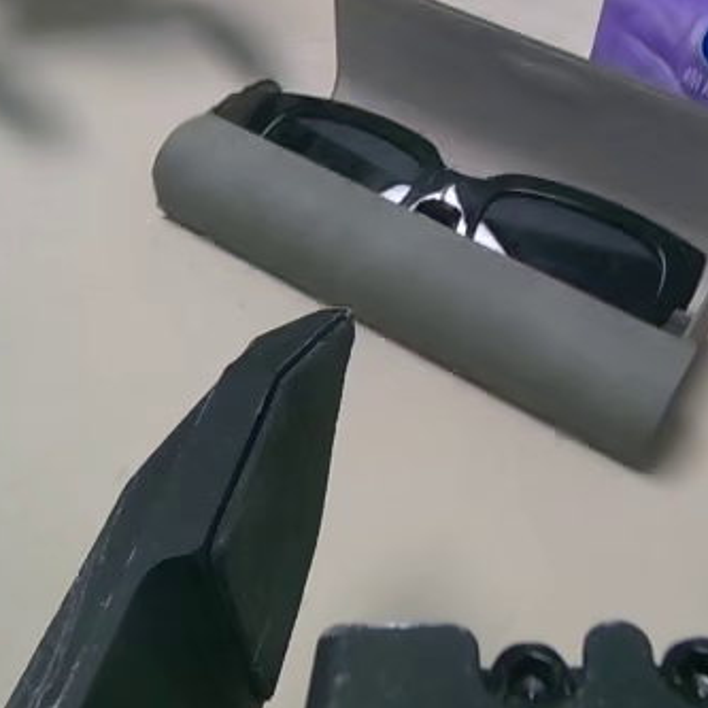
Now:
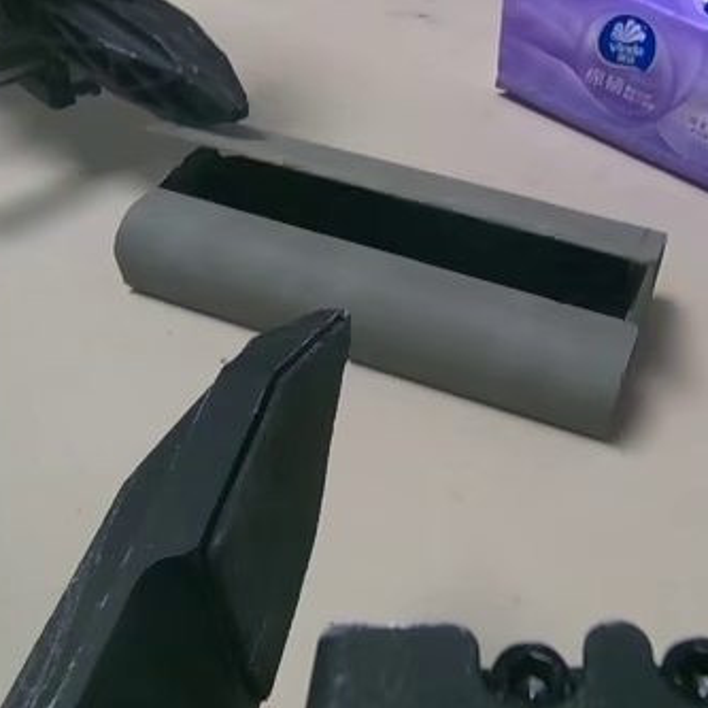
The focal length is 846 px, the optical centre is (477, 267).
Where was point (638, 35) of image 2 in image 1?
out of view
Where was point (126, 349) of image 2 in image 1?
[144, 275]
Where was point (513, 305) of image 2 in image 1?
[560, 300]
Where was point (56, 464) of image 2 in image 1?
[44, 380]
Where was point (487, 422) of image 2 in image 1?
[509, 422]
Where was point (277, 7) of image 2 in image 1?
out of view
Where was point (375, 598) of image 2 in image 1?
[349, 591]
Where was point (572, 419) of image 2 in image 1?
[603, 437]
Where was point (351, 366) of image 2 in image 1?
[375, 336]
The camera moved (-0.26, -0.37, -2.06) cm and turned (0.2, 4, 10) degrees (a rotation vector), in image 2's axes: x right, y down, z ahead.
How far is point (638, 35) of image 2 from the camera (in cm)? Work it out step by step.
Same point in image 1: out of view, so can't triangulate
Estimated depth ≈ 31.3 cm
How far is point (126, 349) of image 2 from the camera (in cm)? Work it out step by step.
Same point in image 1: (144, 275)
Lens distortion: small
Without the rotation = (144, 275) rotated by (-0.2, -4, -10) degrees = (81, 343)
Parallax in x = 81 - 126 = -45 px
Pixels from centre = 81 - 477 = -396 px
Depth = (focal length * move right - pixels from centre * move ahead) / parallax = (846 * (-0.26) - (-396) * (-2.06)) / (-45) = (-219.96 - 815.76) / (-45) = -1035.72 / (-45) = 23.0 cm
